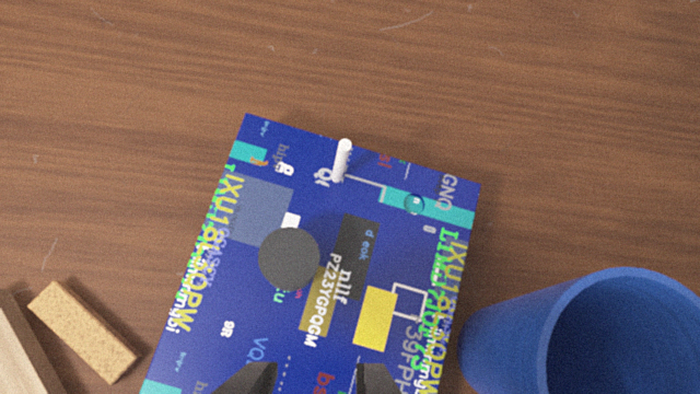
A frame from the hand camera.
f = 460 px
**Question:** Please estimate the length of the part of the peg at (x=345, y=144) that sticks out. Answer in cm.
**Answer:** 5 cm

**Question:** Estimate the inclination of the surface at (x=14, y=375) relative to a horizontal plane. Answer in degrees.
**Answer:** 0 deg

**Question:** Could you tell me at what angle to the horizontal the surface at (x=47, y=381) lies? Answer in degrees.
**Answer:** 89 deg

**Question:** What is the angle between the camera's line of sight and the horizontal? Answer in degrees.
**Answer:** 74 deg

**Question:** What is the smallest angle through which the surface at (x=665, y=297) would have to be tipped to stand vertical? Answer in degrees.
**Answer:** 6 deg

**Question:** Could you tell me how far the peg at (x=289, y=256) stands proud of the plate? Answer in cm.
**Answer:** 3 cm

